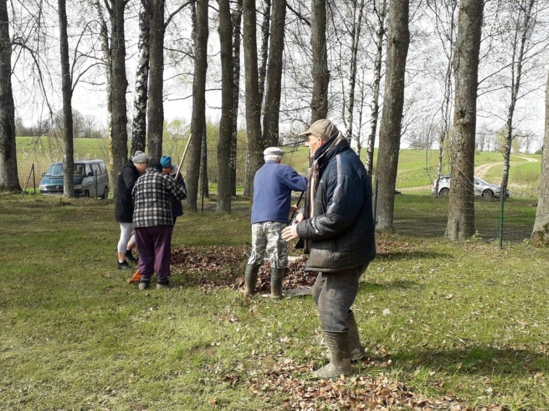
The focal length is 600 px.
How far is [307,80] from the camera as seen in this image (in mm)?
26408

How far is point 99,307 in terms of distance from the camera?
7.86m

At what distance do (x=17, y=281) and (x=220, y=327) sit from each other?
4.18m

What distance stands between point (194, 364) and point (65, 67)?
21.5 m

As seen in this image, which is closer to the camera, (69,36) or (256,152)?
(256,152)

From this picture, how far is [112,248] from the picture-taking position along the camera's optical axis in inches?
487

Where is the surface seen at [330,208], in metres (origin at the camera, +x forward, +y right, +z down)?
(4.65, 0.43, 0.03)

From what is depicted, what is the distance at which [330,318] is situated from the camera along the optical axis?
16.2ft

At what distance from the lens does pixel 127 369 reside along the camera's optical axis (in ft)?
18.7

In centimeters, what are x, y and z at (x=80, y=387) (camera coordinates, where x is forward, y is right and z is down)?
(526, -177, 166)

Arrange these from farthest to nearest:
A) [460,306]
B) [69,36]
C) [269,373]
[69,36] → [460,306] → [269,373]

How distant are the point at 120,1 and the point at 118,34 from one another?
4.13 feet

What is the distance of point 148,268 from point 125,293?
0.49 m

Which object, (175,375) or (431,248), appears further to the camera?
(431,248)

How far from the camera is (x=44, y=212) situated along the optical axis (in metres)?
19.2

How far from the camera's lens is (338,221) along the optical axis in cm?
463

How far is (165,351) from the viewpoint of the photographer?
6212 mm

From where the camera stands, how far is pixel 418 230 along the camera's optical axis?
1635 centimetres

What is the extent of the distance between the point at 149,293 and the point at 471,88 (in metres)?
8.31

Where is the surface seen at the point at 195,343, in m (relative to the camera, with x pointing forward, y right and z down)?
(6.38, -0.86, 1.50)

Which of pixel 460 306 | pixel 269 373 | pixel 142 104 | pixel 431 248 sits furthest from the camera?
pixel 142 104

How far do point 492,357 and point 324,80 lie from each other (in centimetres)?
1036
